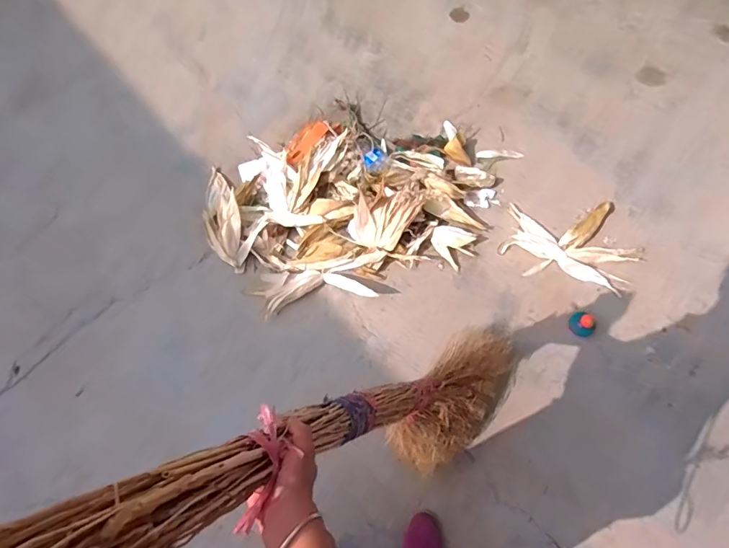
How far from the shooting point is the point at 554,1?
79.35 inches

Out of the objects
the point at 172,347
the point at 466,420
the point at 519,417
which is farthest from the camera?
the point at 172,347

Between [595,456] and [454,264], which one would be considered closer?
[595,456]

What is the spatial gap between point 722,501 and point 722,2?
80.02 inches

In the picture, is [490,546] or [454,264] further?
[454,264]

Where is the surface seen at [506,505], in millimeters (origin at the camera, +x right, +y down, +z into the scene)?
(373, 607, 1208)

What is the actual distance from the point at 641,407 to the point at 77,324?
5.510 feet

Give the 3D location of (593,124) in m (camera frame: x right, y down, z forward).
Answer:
(0.842, -0.550, 1.695)

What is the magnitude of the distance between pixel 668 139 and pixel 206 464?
1843 mm

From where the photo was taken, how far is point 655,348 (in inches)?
53.57

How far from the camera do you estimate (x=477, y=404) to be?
1.163 m

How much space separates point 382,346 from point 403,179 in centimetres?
55.4

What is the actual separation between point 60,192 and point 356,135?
1.045 m

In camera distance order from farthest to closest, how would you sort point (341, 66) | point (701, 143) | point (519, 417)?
point (341, 66), point (701, 143), point (519, 417)

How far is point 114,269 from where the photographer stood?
1.517m

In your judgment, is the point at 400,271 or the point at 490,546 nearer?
the point at 490,546

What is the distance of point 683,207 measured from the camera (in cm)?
153.6

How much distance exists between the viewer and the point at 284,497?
0.468 metres

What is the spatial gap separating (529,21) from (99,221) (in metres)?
1.871

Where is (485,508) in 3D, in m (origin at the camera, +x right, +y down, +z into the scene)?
(0.318, 0.614, 1.206)

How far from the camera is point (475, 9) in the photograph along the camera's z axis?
6.617ft

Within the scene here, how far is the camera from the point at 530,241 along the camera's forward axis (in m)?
1.475

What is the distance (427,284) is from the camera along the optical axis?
56.29 inches
